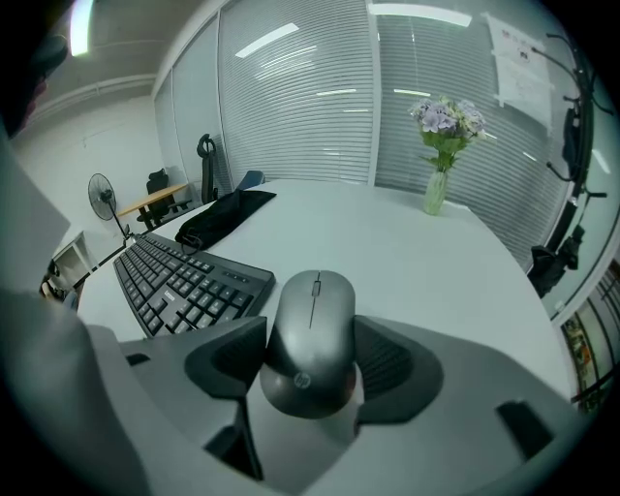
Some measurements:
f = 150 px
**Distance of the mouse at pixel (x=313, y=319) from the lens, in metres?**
0.083 metres

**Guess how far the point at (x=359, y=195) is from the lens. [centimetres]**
49.3 centimetres

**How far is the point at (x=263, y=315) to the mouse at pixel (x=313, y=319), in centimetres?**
8.4 centimetres

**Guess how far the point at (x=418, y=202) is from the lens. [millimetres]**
432 millimetres

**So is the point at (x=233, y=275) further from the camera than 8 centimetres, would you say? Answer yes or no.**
yes

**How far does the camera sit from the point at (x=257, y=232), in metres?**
0.289 metres

